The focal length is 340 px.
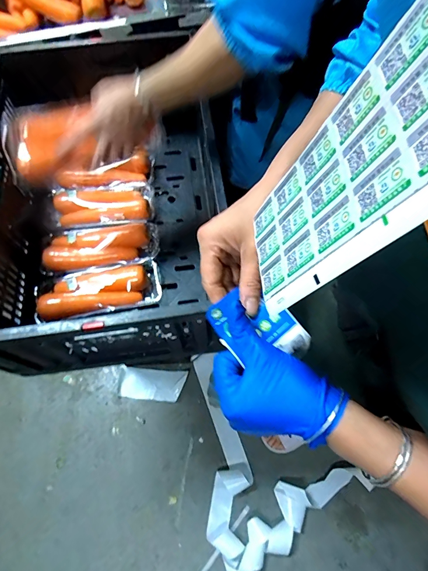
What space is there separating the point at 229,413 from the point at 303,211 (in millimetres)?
163

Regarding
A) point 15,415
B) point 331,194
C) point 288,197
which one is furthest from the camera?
point 15,415

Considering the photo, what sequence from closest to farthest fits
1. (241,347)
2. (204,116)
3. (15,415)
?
(241,347) < (204,116) < (15,415)

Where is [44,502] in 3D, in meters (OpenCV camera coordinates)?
(-0.523, 0.668, 1.056)

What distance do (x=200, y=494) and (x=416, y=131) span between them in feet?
3.912

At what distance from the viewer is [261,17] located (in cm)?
37.8

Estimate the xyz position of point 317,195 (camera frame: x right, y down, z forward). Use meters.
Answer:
(0.051, -0.044, 0.168)

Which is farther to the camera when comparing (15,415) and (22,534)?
(15,415)

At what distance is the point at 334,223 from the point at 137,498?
3.858 feet

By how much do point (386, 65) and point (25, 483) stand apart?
4.446ft

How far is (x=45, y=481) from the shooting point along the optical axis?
108.8 cm

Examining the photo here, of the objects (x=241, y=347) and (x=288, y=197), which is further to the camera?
(x=241, y=347)

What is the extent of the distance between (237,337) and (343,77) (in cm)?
26.0

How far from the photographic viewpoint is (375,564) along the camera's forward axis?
39.09 inches

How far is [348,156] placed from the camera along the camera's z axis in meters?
0.148

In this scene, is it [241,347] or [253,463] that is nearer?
[241,347]

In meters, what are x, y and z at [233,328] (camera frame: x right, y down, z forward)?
(0.016, 0.034, 0.274)

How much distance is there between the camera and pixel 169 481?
3.549 ft

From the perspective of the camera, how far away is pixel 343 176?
0.496ft

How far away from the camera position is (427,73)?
4.47 inches

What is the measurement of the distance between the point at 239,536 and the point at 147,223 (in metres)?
0.930

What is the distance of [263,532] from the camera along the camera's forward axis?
0.989 m

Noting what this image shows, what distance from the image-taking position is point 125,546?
1.015 meters
